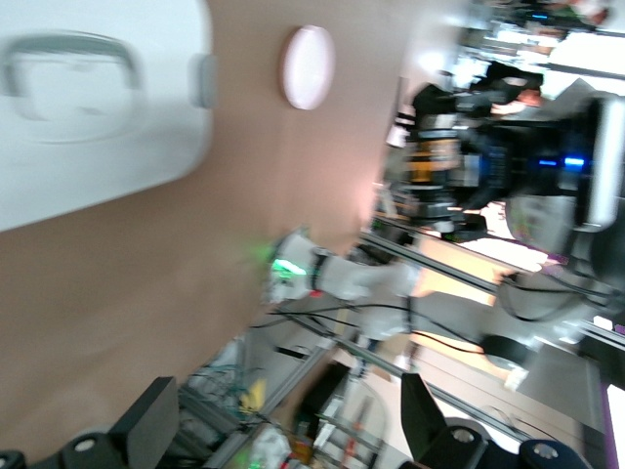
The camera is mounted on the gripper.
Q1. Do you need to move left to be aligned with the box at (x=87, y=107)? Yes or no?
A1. Yes

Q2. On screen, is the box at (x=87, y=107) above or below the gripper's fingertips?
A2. Above

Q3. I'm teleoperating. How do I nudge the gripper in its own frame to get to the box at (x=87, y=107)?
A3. Left 214 millimeters / up 172 millimeters / forward 219 millimeters

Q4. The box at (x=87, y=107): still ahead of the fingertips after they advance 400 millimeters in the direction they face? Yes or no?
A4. No

